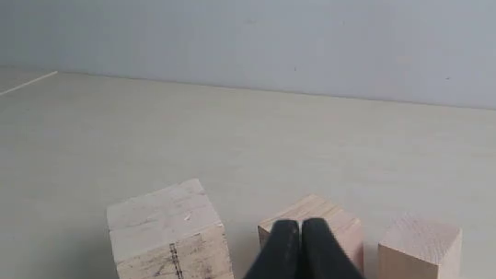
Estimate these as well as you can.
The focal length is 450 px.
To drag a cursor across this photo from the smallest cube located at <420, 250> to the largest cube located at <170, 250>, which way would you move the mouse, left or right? Left.
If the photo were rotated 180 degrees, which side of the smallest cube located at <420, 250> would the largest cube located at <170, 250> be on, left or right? Right.
